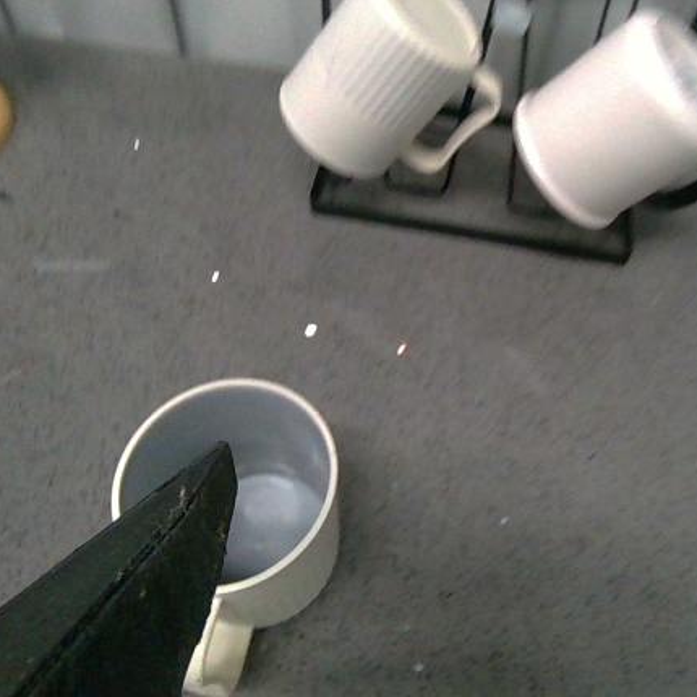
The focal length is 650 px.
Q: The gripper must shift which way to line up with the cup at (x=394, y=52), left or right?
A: left
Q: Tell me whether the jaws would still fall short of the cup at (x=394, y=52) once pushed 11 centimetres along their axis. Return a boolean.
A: True
